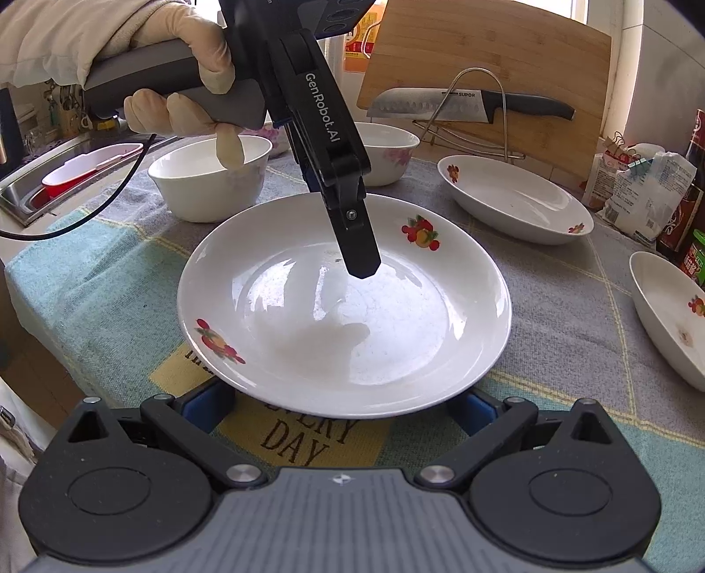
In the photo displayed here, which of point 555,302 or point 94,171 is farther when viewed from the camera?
point 94,171

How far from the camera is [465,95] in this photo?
1.133 feet

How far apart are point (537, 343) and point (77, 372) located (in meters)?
0.28

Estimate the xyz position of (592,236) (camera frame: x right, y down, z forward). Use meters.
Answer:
(0.291, -0.071, 0.293)

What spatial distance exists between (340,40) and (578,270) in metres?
0.44

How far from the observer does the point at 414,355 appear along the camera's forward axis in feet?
0.48

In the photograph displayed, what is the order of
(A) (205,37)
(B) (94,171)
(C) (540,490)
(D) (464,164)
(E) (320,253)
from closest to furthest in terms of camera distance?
(C) (540,490)
(A) (205,37)
(E) (320,253)
(D) (464,164)
(B) (94,171)

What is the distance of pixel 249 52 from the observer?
0.446 ft

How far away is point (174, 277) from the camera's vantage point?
0.20 metres

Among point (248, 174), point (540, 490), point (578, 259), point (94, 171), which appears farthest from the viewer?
point (94, 171)

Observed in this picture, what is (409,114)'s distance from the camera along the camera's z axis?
0.40 m

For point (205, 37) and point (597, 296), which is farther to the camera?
point (597, 296)

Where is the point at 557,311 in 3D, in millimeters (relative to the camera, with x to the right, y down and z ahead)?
(153, 9, 196)

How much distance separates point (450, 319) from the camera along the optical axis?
17.4cm

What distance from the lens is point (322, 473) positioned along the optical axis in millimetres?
52

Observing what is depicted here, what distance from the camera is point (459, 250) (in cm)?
19.8

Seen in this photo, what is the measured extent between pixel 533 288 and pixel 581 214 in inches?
5.90

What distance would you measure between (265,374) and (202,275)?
6.1 cm

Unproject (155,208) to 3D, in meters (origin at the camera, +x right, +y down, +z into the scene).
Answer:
(-0.175, -0.085, 0.266)

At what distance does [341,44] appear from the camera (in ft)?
1.25

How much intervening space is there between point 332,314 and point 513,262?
0.16 meters

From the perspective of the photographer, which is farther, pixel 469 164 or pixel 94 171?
pixel 94 171

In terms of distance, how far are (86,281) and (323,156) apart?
20.7 cm
